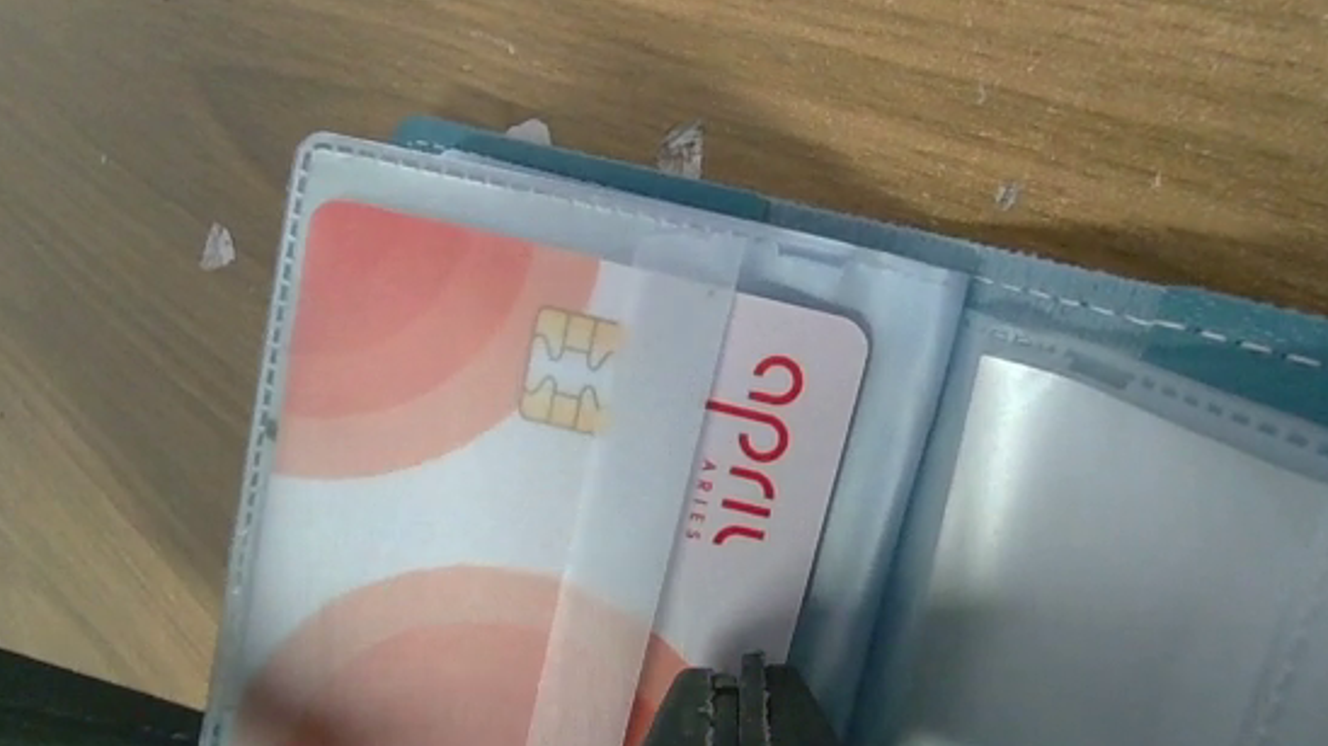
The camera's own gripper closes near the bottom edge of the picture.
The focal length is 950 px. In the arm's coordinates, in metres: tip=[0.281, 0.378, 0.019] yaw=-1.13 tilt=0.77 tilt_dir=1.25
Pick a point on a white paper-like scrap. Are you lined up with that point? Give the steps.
White paper-like scrap: pixel (216, 257)
Spot straight below the gripper: (777, 705)
Gap right in the image ≈ -0.116 m
Gap up in the image ≈ 0.061 m
Image right, in the arm's axes = (cos(yaw), sin(yaw)) = (cos(-1.13), sin(-1.13)) = (0.427, -0.904)
Image up, in the arm's axes = (-sin(yaw), cos(yaw)) = (0.904, 0.427)
Move = gap right × image right + gap up × image up = -0.116 × (0.427, -0.904) + 0.061 × (0.904, 0.427) = (0.006, 0.131) m
New position = tip + move = (0.281, 0.378) + (0.006, 0.131) = (0.287, 0.509) m
Length of the move = √(0.006² + 0.131²) = 0.131 m
Lined up (within 0.02 m)? 0.131 ≥ 0.02, so no
